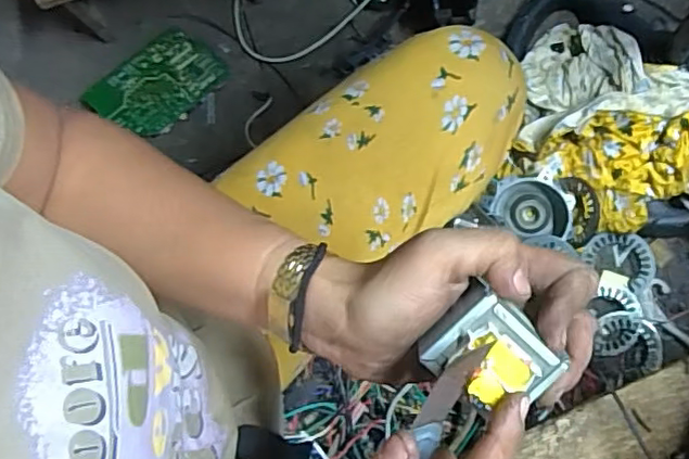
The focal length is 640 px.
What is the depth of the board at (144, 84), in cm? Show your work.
Opposite edges: (112, 121), (210, 47)
True size ≈ 17.5 cm
Apparent size = √((210 − 112)² + (121 − 47)²) = 123 px
Distance = focal length × true size ÷ apparent size = 640 × 17.5 ÷ 123 = 91.1 cm
